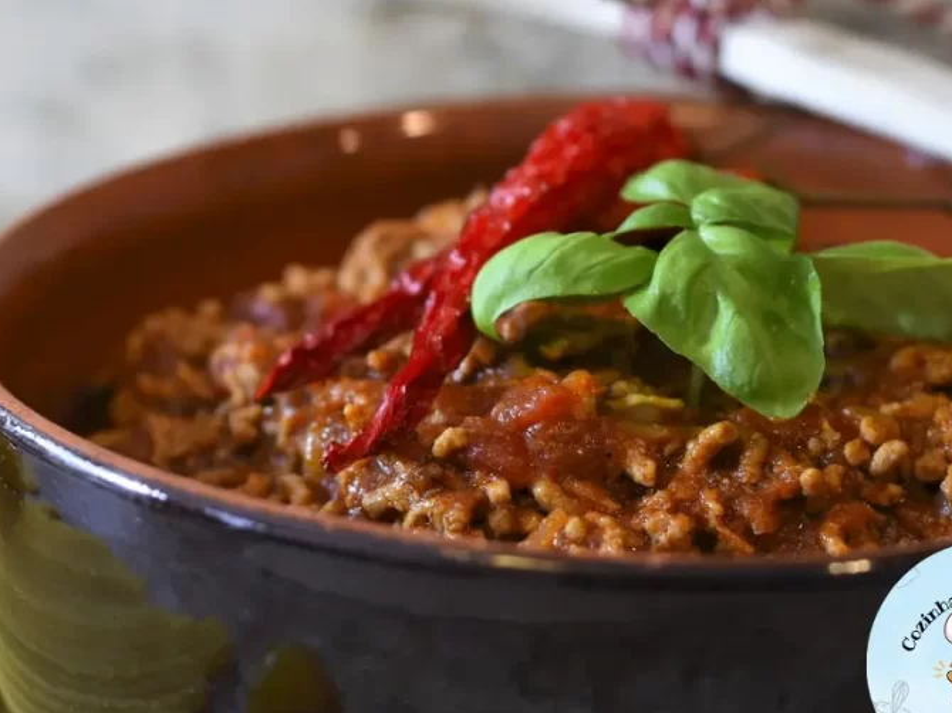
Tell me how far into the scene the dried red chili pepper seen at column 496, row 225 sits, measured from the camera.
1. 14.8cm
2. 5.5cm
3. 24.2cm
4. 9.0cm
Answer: 3.
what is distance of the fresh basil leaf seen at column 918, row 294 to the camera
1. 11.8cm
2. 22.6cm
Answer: 2.
